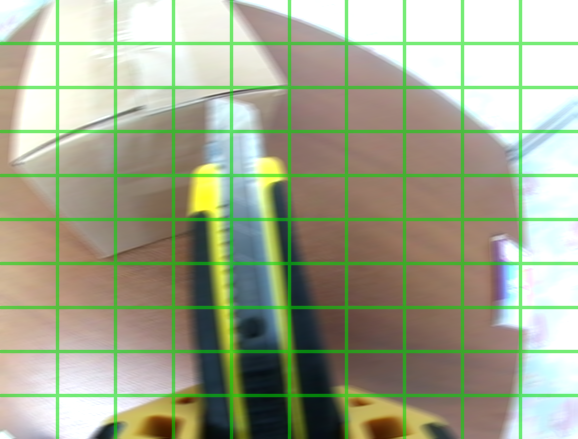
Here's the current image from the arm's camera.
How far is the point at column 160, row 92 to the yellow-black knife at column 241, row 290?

~9.0 centimeters

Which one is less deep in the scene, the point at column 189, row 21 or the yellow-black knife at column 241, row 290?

The yellow-black knife at column 241, row 290

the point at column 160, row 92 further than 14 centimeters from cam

No

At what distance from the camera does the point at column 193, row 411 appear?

~6.9 centimeters

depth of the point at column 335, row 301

~27.9 centimeters

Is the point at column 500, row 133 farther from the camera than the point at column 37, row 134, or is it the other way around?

The point at column 500, row 133

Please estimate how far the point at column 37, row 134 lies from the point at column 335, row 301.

~26.5 centimeters

